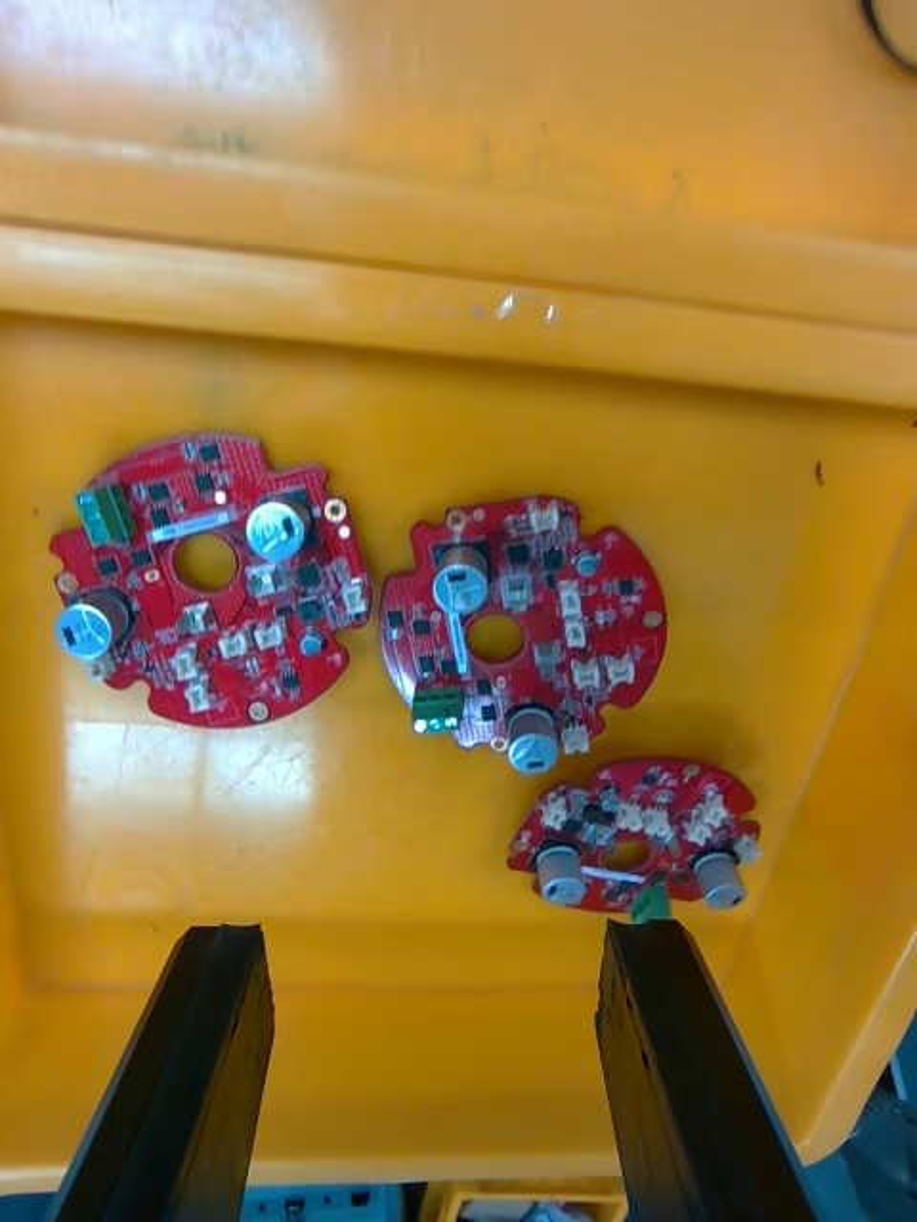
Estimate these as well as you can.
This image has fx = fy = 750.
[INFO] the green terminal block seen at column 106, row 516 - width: 1.3 centimetres
